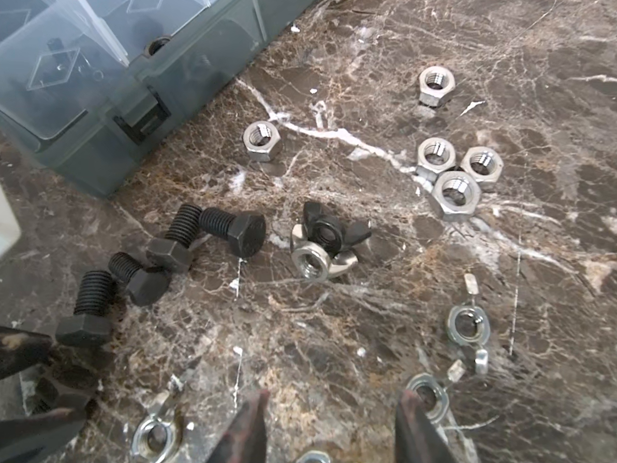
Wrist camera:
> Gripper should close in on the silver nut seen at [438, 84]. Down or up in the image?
Up.
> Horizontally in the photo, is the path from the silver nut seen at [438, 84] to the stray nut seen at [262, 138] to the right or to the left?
Left.
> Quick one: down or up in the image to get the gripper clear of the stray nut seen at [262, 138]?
Down.
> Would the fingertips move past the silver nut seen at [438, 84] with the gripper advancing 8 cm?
No.
